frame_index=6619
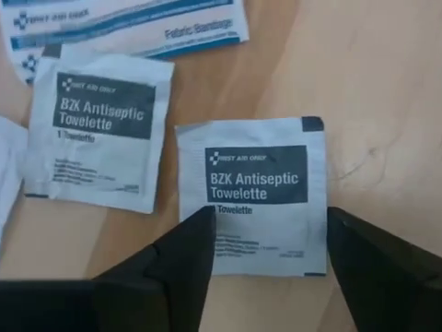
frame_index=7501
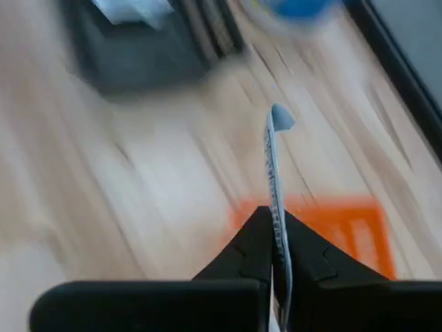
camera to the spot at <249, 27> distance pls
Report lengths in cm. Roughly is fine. Roughly 29 cm.
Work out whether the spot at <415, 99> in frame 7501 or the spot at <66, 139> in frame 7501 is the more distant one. The spot at <415, 99> in frame 7501.
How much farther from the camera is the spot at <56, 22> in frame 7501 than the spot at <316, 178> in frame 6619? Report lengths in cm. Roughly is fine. 14 cm.
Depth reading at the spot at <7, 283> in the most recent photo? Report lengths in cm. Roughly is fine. Roughly 18 cm.
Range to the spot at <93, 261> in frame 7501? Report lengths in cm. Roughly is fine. Roughly 19 cm.
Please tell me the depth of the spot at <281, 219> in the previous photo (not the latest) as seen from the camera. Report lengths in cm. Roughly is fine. Roughly 10 cm.
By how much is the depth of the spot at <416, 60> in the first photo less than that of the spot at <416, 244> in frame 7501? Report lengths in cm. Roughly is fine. 18 cm.
